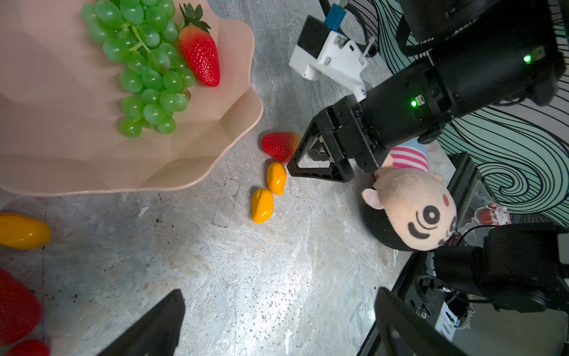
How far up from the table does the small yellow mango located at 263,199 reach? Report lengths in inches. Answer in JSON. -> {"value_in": 0.8}
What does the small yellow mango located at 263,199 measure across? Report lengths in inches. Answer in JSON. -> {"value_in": 1.0}
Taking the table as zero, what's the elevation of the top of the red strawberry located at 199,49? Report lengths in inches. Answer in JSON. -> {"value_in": 2.4}
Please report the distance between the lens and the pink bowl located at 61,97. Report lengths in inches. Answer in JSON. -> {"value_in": 7.4}
